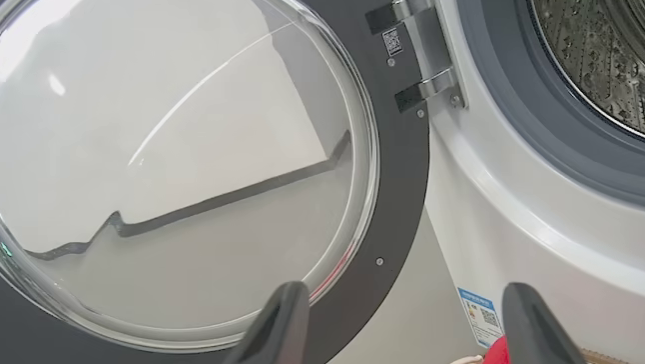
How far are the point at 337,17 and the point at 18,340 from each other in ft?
1.152

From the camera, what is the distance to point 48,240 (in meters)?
0.388

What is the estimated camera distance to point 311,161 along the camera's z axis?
0.437 metres

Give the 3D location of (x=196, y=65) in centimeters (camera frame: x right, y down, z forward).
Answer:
(-9.5, -8.8, 39.6)

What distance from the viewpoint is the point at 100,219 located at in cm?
39.7

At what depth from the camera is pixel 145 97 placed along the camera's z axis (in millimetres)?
392

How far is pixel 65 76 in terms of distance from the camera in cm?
37.7

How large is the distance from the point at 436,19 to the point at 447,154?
0.442ft

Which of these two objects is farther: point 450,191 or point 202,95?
point 450,191

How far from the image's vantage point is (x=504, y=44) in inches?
16.24

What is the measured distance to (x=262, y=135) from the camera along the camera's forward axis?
16.58 inches

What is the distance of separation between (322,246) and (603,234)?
25.1 cm

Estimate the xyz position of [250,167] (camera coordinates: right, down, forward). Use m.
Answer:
(-0.060, -0.011, 0.423)

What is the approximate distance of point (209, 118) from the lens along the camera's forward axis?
407 millimetres

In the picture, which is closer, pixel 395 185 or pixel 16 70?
pixel 16 70

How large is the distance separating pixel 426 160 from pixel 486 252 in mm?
138

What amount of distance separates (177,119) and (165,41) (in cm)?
5.7

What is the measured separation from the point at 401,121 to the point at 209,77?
173 millimetres

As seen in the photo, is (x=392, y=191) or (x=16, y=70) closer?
(x=16, y=70)

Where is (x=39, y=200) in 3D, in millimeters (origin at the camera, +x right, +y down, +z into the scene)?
(-206, 14, 384)

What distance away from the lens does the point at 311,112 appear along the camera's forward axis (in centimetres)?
42.8
